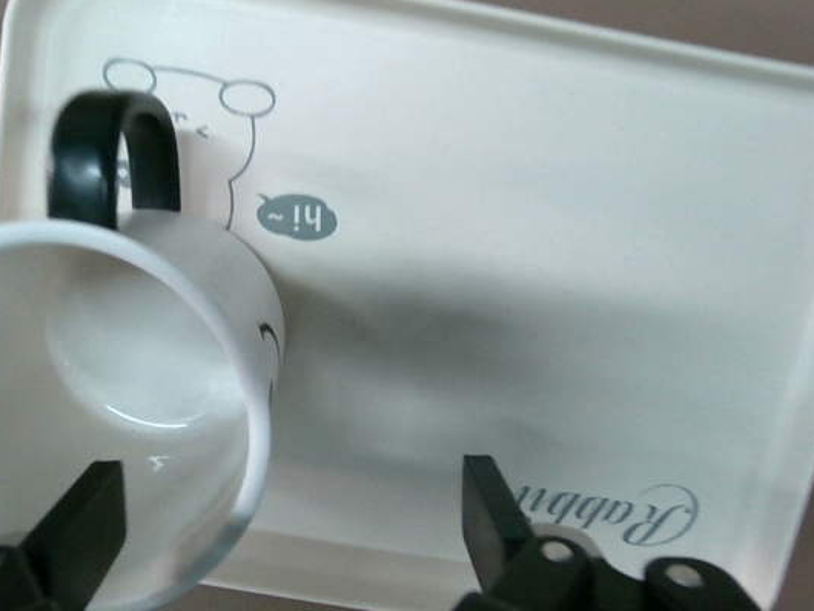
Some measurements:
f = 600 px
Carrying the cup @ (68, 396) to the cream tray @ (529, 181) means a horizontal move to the right in the frame.
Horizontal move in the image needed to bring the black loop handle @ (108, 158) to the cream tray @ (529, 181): right.
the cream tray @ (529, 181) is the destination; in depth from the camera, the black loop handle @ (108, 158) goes farther
